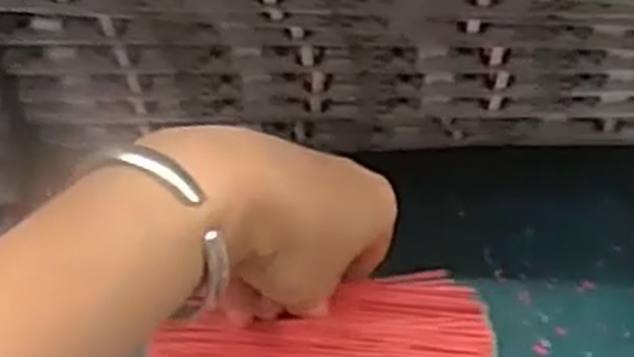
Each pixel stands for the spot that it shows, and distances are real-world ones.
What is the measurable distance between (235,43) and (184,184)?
0.114 metres

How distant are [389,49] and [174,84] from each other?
0.092m

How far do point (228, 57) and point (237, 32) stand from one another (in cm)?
1.8

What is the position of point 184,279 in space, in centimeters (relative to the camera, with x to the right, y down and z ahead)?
(-4.0, 3.1, 31.0)

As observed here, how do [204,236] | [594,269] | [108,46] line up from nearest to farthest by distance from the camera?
[204,236], [108,46], [594,269]

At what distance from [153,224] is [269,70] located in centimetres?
13.8

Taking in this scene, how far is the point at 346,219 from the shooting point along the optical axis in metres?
0.371

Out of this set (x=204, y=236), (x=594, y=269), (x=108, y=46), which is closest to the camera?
(x=204, y=236)

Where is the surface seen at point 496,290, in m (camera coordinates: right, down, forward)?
(0.082, 0.052, 0.468)

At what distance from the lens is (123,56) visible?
1.375 feet

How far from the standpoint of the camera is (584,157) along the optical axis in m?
0.499

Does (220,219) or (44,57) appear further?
(44,57)

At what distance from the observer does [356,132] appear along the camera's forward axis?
0.504 meters

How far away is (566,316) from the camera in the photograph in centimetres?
46.4

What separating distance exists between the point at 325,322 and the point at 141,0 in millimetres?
158

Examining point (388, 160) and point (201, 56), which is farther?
point (388, 160)

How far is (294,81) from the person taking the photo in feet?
1.440

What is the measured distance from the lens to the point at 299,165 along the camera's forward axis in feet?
1.163

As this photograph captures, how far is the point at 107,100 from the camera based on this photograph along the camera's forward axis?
0.442m

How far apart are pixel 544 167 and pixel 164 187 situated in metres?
0.241

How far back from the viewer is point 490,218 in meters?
0.491

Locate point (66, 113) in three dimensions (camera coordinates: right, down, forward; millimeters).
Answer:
(-110, -29, 448)

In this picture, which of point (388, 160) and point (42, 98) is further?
point (388, 160)
